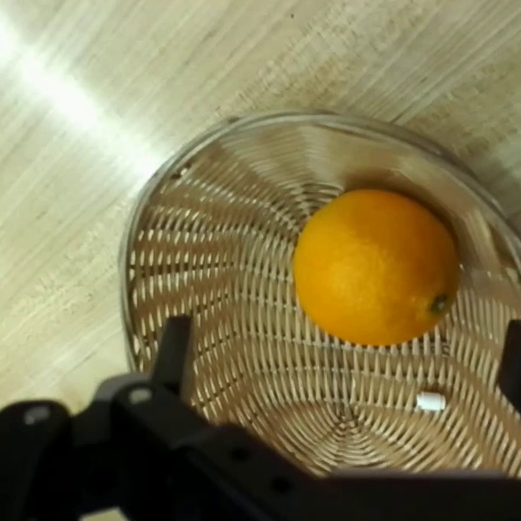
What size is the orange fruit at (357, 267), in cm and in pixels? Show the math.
Physical size ≈ 5.7 cm
Endpoints: (293, 267), (458, 267)
Apparent size = 458 − 293 = 165 px
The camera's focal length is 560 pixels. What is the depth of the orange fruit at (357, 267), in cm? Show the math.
Distance from the camera = focal length × physical size ÷ apparent size = 560 × 5.7 ÷ 165 = 19.3 cm
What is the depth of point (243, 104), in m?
0.23
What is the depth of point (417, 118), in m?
0.21
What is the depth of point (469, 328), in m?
0.23
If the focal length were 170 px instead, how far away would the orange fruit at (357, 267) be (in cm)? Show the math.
Distance from the camera = focal length × physical size ÷ apparent size = 170 × 5.7 ÷ 165 = 5.9 cm
